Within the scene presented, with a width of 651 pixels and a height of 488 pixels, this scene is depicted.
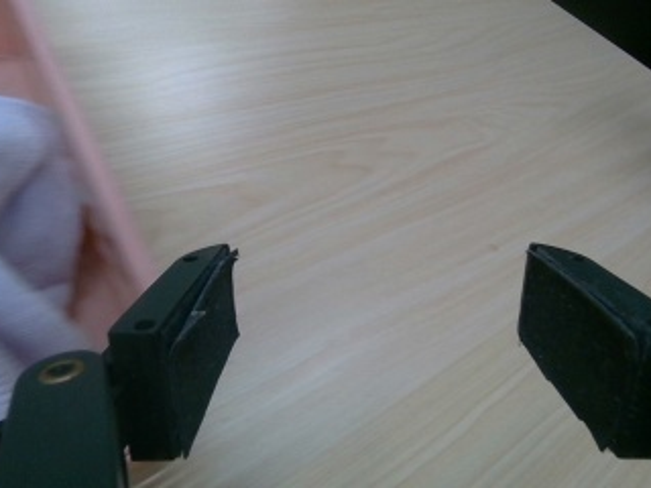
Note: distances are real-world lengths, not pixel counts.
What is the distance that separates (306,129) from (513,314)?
179 mm

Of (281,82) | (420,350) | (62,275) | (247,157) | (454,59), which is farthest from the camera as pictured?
(454,59)

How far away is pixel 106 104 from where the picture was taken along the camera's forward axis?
280 mm

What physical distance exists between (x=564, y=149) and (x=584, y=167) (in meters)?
0.02

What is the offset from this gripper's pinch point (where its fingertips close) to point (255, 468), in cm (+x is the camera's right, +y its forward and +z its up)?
(-4.0, 6.4, -8.3)

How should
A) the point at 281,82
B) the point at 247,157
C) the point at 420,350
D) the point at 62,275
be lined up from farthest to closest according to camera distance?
the point at 281,82 > the point at 247,157 > the point at 420,350 > the point at 62,275

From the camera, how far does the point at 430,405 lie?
0.21 metres

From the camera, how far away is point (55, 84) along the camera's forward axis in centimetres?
16.2

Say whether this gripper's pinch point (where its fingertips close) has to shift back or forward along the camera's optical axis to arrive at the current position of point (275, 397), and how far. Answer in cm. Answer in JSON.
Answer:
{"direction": "forward", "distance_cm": 8.2}

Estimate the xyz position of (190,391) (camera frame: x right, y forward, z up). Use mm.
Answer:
(-23, 76, -25)

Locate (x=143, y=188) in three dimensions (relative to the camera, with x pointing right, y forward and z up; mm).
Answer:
(-101, 248, 31)

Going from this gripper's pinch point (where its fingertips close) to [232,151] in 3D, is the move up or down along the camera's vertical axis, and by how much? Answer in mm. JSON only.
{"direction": "up", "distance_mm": 66}

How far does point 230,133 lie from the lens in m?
0.29

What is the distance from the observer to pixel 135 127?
274 millimetres

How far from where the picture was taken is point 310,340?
0.704 feet

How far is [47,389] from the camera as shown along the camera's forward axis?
6.2cm

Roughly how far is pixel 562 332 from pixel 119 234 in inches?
4.62

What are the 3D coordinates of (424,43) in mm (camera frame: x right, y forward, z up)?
(95, 419, 192)

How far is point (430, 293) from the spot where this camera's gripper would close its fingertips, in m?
0.14

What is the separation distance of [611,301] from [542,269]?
1.9 centimetres

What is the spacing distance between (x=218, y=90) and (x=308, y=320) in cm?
18.3

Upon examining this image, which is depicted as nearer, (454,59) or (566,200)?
(566,200)

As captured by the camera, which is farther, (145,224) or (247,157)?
(247,157)

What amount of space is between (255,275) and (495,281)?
0.463ft

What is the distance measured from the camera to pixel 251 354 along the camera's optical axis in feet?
0.67

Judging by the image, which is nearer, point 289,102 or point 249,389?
point 249,389

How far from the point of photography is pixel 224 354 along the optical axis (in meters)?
0.09
